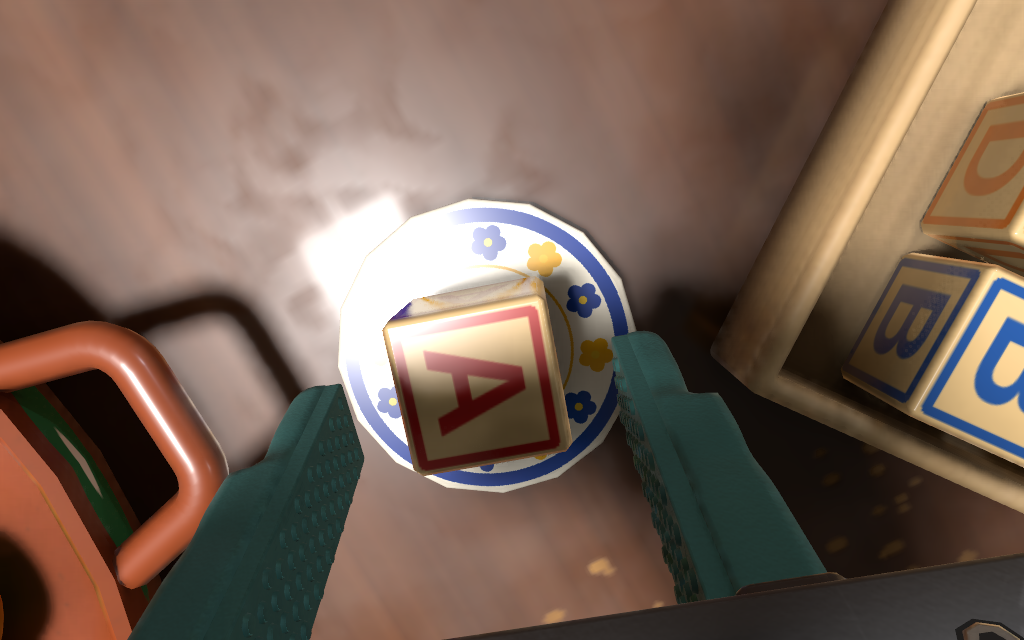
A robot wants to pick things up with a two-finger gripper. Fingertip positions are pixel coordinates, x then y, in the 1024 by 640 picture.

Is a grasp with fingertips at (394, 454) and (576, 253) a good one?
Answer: Yes

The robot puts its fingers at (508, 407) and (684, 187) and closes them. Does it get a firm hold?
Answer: No

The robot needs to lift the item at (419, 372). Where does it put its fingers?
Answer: [[376, 379], [595, 338]]

